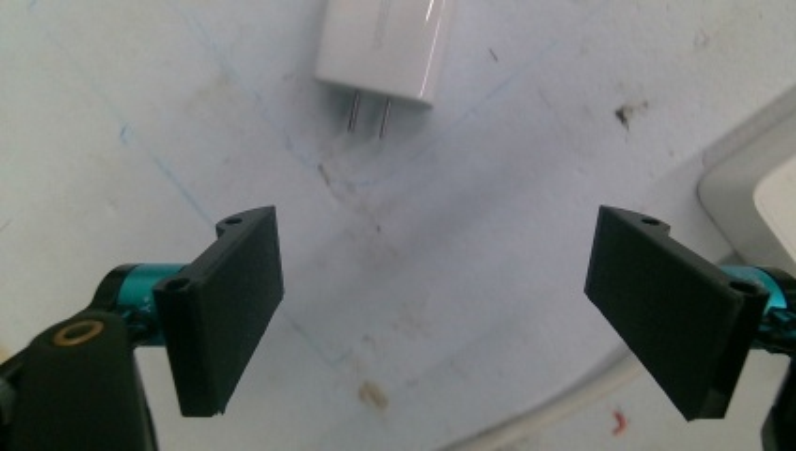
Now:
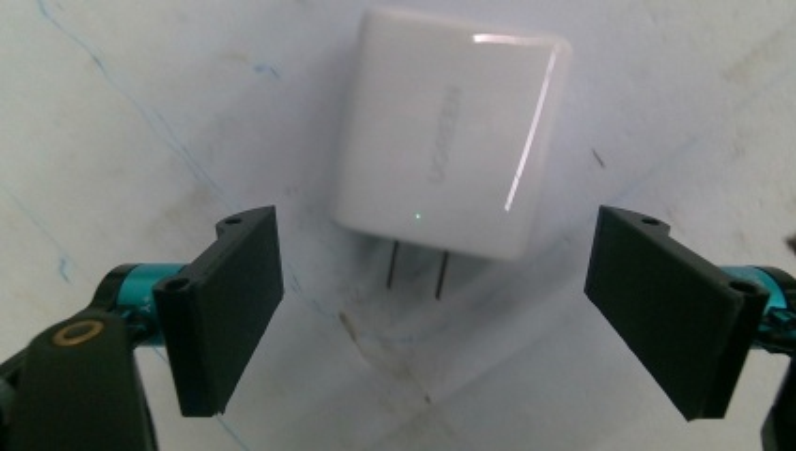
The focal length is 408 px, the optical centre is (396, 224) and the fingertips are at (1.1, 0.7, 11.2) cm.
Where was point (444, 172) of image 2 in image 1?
[382, 42]
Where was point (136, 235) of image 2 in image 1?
[177, 109]
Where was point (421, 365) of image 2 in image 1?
[374, 203]
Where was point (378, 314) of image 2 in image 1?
[345, 164]
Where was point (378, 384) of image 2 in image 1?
[344, 219]
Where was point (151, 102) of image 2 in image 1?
[193, 13]
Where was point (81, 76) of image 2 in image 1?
out of view
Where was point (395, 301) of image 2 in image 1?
[357, 154]
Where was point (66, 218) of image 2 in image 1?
[128, 98]
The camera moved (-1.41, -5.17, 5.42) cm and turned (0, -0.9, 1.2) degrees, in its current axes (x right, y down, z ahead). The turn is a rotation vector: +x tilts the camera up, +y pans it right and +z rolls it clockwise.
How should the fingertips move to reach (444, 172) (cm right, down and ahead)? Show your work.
Same point in image 1: (382, 42)
Lens distortion: small
With the camera's turn undone = (382, 42) rotated by (0, 0.9, -1.2) degrees = (385, 42)
Disparity in y = 42 - 172 = -130 px
Pixels from centre = 42 - 224 = -182 px
Depth = (focal length * move down - pixels from centre * move ahead) / disparity = (408 * (-5.17) - (-182) * 5.42) / (-130) = (-2109.36 - (-986.44)) / (-130) = -1122.92 / (-130) = 8.6 cm
Right of the camera = (x - centre x) * depth / focal length = (444 - 396) * 8.6 / 408 = 1.0 cm
Down from the camera = (y - centre y) * depth / focal length = (172 - 224) * 8.6 / 408 = -1.1 cm
From the fingertips = (right, down, depth) - fingertips = (1.0, -1.1, 8.6) - (1.1, 0.7, 11.2) = (-0.1, -1.8, -2.6) cm
Between the fingers? no
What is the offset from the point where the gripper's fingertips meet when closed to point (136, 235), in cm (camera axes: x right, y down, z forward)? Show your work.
Same point in image 1: (177, 109)
Lens distortion: small
With the camera's turn undone = (177, 109) rotated by (0, 0.9, -1.2) degrees = (183, 114)
Disparity in y = 114 - 235 = -121 px
Pixels from centre = 114 - 224 = -110 px
Depth = (focal length * move down - pixels from centre * move ahead) / disparity = (408 * (-5.17) - (-110) * 5.42) / (-121) = (-2109.36 - (-596.2)) / (-121) = -1513.16 / (-121) = 12.5 cm
Right of the camera = (x - centre x) * depth / focal length = (136 - 396) * 12.5 / 408 = -8.0 cm
Down from the camera = (y - centre y) * depth / focal length = (235 - 224) * 12.5 / 408 = 0.3 cm
From the fingertips = (right, down, depth) - fingertips = (-8.0, 0.3, 12.5) - (1.1, 0.7, 11.2) = (-9.1, -0.4, 1.3) cm
Between the fingers? no
